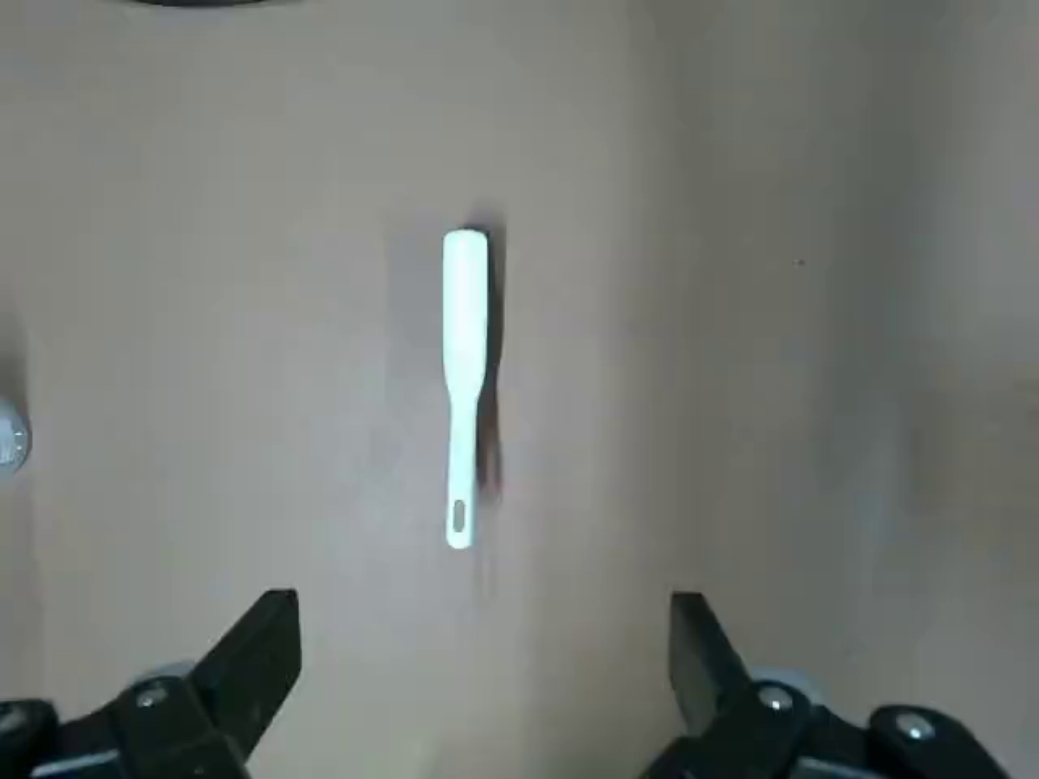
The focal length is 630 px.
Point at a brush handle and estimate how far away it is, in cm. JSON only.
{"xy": [463, 413], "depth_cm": 56.4}
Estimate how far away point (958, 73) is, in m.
0.561
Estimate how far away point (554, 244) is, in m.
0.590
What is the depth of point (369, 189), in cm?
58.9
